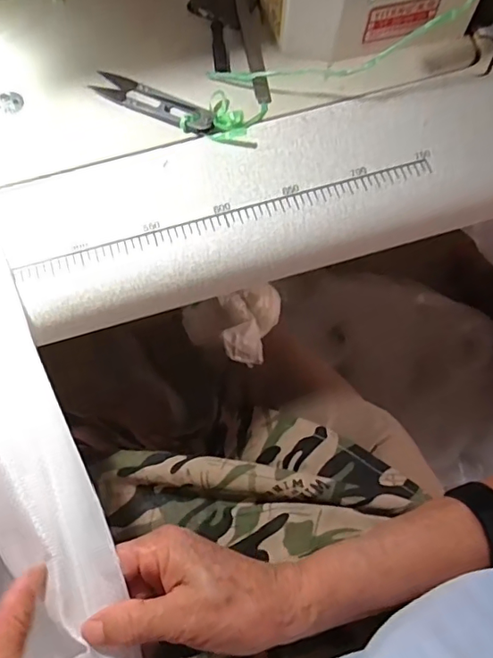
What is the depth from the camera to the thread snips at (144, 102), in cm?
38.7
